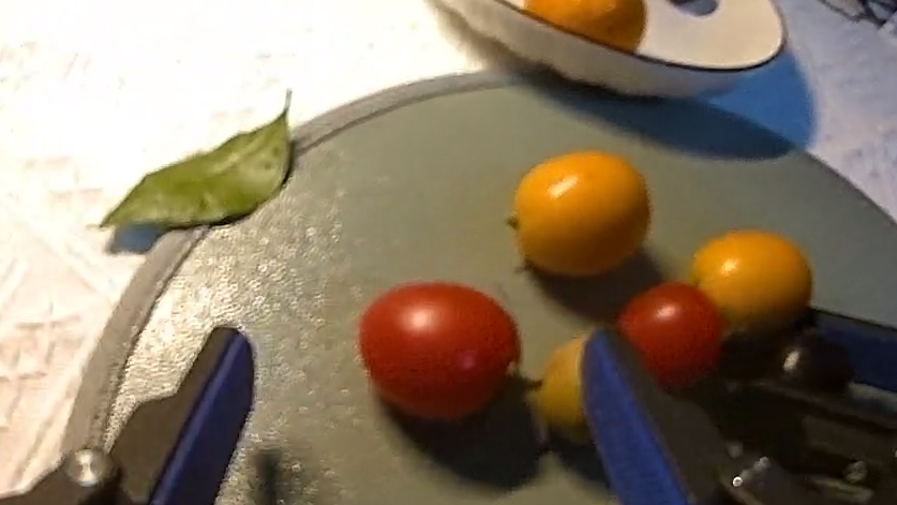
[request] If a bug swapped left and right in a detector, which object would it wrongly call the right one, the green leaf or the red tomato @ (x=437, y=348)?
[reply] The green leaf.
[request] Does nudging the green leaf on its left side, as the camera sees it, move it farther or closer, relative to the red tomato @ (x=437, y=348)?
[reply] Closer.
